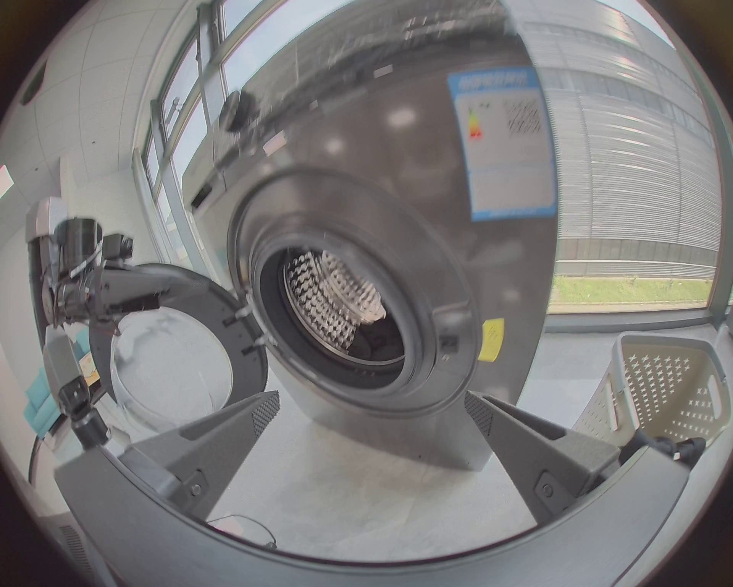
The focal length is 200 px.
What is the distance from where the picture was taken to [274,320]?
392mm

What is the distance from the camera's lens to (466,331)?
195mm

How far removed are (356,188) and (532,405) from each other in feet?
2.518

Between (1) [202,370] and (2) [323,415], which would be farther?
(2) [323,415]

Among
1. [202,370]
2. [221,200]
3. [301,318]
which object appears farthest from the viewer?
[301,318]

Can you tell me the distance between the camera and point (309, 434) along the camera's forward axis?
0.598 metres

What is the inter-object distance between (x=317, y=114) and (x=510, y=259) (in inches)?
8.33

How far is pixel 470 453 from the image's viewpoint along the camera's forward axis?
0.317m

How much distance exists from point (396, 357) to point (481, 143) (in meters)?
0.372

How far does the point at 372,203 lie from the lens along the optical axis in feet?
0.568

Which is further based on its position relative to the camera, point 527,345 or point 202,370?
point 202,370

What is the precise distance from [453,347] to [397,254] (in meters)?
0.126

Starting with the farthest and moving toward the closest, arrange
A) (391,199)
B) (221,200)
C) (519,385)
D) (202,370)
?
(202,370)
(221,200)
(519,385)
(391,199)

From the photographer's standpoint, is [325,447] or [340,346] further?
[325,447]

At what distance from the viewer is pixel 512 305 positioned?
0.516 feet

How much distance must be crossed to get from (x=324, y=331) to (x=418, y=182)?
1.349 feet

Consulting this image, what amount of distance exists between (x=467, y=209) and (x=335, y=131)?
133mm

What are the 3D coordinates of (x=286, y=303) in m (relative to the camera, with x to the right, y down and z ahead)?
(-0.181, 0.024, 0.431)

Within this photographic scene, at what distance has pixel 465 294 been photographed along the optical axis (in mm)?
176

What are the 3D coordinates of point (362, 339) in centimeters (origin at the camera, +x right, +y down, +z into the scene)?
(-1.1, 11.4, 47.2)

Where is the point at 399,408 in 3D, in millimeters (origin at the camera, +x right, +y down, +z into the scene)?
(60, 213, 330)

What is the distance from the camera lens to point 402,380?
0.926ft

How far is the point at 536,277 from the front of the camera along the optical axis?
0.447 ft
